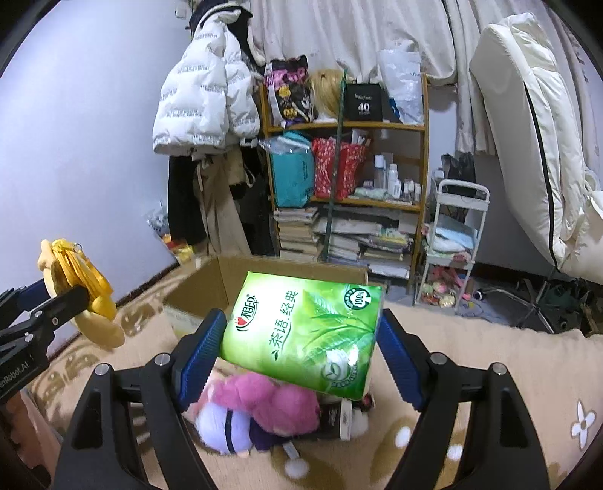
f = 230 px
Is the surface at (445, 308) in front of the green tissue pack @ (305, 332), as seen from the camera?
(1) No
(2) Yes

(1) No

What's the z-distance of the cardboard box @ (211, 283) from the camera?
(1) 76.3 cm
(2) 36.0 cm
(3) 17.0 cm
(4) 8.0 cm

(2) 36.0 cm

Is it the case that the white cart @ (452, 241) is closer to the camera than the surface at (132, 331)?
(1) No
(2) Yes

(1) No

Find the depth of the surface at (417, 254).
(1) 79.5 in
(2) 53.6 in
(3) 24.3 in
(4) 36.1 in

(4) 36.1 in

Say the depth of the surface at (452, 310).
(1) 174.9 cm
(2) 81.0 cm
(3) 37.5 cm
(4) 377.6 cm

(2) 81.0 cm

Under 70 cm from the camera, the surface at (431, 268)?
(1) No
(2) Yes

(1) No

